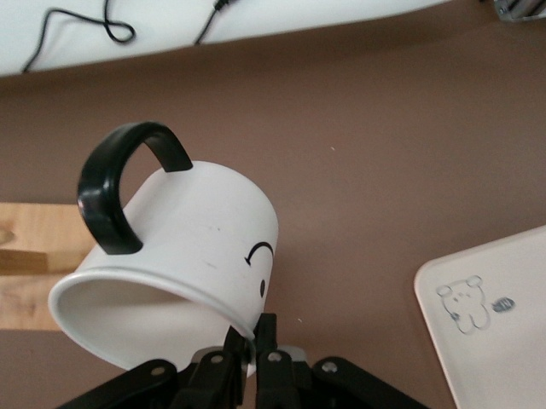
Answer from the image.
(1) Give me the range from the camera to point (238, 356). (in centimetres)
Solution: 13
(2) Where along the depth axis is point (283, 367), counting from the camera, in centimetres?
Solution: 11
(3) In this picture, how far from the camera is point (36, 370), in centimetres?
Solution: 41
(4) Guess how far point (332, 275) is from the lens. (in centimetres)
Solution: 42
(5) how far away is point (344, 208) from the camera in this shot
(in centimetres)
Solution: 44
